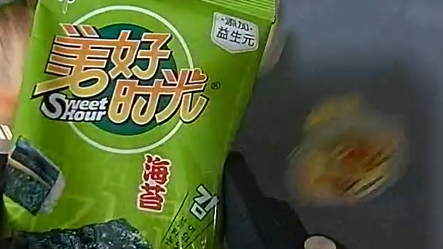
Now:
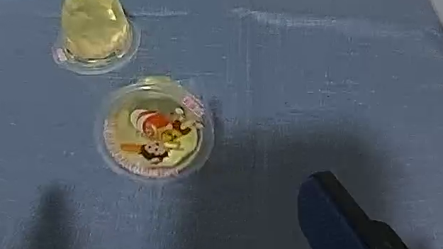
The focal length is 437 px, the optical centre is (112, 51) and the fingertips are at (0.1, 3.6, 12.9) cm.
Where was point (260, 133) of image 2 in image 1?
out of view
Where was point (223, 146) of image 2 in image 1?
[412, 165]
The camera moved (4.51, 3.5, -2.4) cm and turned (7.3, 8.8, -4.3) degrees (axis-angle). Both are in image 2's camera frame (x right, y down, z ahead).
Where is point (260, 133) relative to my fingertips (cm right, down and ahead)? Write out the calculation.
In image 1: out of view, so can't triangulate
Estimated depth ≈ 18.7 cm
Right of the camera ≈ 6.7 cm
Down from the camera ≈ 3.7 cm
From the fingertips = (right, down, depth) - fingertips = (6.7, 3.7, 18.7) - (0.1, 3.6, 12.9) = (6.6, 0.1, 5.8) cm
Between the fingers? no
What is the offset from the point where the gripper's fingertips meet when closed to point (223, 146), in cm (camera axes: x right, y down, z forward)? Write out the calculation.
In image 1: (412, 165)
Lens distortion: too large to triangulate
Estimated depth ≈ 18.6 cm
Right of the camera ≈ 4.9 cm
Down from the camera ≈ 4.2 cm
From the fingertips = (right, down, depth) - fingertips = (4.9, 4.2, 18.6) - (0.1, 3.6, 12.9) = (4.8, 0.6, 5.7) cm
Between the fingers? no
